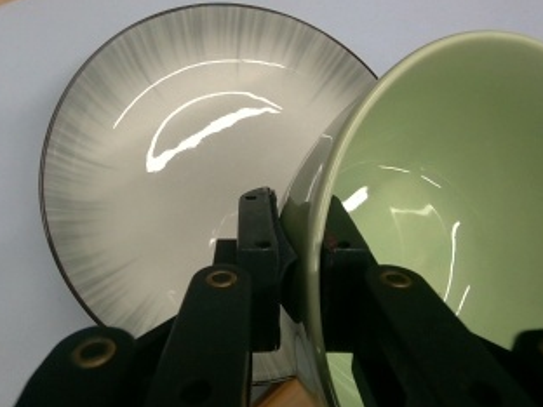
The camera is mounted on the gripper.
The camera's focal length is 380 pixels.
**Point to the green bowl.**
column 481, row 193

